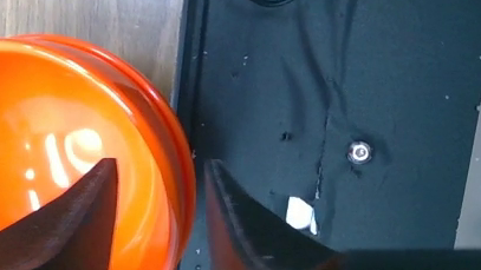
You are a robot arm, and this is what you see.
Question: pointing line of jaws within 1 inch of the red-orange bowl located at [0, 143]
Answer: no

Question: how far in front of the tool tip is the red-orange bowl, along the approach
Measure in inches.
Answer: 1.3 inches

